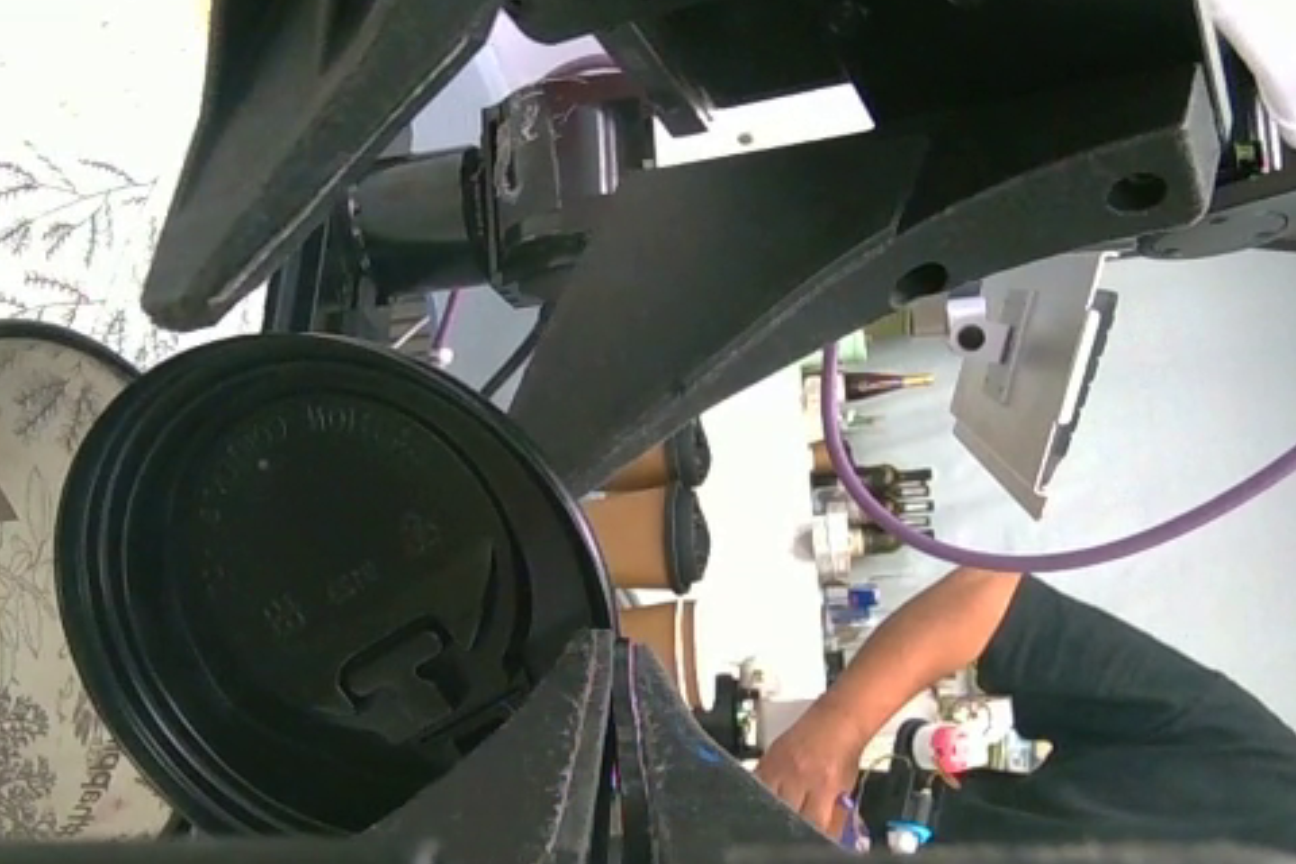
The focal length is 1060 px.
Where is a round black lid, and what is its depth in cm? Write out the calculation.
Position in the image: (328, 571)
Endpoints: (110, 725), (491, 411)
Span in pixels = sqrt((491 - 110)^2 + (725 - 411)^2) = 494 px
Real span: about 7.8 cm
Depth = focal length * real span / span in pixels = 1060 * 7.8 / 494 = 16.7 cm
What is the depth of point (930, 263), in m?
0.165
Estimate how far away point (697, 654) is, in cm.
78.3
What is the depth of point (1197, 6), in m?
0.136
